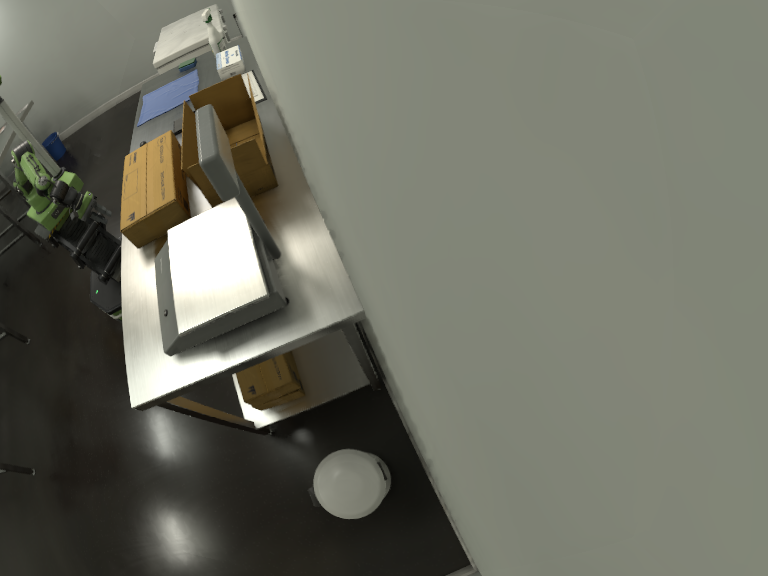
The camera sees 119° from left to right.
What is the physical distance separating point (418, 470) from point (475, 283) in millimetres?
1554

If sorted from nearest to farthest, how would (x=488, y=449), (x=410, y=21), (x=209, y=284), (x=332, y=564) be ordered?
(x=410, y=21)
(x=488, y=449)
(x=209, y=284)
(x=332, y=564)

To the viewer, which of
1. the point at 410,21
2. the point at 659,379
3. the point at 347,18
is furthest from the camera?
the point at 347,18

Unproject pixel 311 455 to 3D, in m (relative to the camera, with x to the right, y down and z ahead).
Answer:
(-0.323, 0.745, 1.505)

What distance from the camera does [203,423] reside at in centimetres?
159.3

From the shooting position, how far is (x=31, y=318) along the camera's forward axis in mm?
1976

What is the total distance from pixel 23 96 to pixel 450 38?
5.302 meters

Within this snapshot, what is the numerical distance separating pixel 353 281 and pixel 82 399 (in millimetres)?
2112

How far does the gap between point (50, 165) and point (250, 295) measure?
4.905 ft

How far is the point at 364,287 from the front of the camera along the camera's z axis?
0.559 meters

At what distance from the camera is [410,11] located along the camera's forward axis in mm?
68

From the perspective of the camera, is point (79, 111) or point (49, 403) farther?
point (79, 111)

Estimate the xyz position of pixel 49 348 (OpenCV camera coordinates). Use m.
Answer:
(-2.391, 0.432, 1.844)

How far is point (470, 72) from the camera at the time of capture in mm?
61

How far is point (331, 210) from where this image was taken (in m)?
0.570

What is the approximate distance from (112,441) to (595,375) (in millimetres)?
2320

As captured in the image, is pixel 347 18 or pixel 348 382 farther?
pixel 348 382

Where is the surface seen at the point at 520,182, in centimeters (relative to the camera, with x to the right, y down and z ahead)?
(2.6, -2.0, 6.4)

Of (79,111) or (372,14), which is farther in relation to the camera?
(79,111)

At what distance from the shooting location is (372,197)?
0.208 m

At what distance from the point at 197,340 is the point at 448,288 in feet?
2.614

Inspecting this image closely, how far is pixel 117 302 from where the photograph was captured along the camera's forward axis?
1.666 metres

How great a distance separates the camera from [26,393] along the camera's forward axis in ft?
5.559
